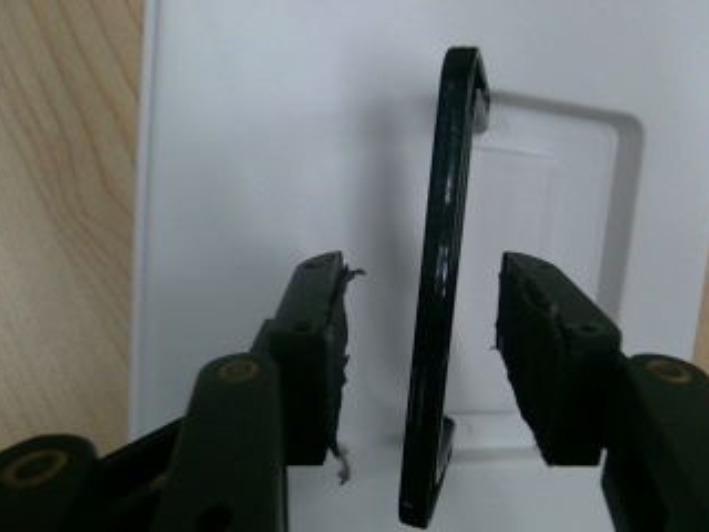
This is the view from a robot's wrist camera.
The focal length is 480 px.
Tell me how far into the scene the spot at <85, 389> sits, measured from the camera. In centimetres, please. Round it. Its depth is about 15 cm.
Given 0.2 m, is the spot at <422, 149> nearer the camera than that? Yes.
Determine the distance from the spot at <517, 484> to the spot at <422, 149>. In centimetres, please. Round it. ~11 cm
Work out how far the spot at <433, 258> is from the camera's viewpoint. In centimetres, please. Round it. The spot at <433, 258> sits about 10 cm away.
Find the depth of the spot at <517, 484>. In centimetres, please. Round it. Maybe 15 cm.
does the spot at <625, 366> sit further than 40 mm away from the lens Yes.
